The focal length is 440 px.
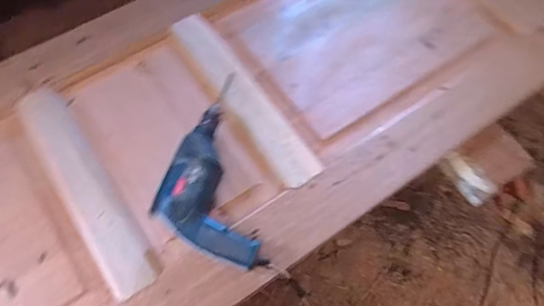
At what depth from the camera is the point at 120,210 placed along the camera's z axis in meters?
0.698

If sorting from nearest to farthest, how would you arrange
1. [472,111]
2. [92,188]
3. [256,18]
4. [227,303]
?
1. [227,303]
2. [92,188]
3. [472,111]
4. [256,18]

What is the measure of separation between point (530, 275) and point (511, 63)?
1.043 metres

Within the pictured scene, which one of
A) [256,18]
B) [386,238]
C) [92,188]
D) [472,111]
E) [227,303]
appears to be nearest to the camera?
[227,303]

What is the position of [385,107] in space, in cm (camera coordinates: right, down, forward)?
(20.7, -8.3, 79.8)

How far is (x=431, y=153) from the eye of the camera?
762 millimetres

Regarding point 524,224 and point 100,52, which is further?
point 524,224

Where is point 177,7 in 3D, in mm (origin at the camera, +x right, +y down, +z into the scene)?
(-193, -297, 893)

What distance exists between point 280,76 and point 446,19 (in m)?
0.371

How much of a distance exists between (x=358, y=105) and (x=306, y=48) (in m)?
0.166

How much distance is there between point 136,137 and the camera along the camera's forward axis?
759mm

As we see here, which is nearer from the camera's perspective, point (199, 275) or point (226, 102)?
point (199, 275)

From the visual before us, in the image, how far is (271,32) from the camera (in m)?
0.888

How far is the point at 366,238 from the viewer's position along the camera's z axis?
155.9 cm

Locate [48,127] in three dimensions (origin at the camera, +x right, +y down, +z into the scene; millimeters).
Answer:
(-382, -44, 746)

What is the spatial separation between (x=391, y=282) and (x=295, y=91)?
0.939m

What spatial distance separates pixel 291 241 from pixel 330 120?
243mm

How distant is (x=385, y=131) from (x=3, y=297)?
2.156 feet

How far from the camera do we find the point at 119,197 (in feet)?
2.321

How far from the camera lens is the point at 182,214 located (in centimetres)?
64.8

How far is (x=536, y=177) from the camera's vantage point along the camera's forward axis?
1.635 meters

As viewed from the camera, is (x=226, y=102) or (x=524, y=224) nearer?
(x=226, y=102)

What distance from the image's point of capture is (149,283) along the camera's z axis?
0.649 meters
